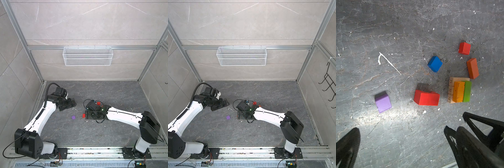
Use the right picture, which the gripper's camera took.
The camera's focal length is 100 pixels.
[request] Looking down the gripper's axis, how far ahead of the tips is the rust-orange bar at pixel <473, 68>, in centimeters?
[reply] 24.6 cm
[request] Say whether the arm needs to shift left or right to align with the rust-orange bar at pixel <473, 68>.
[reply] right
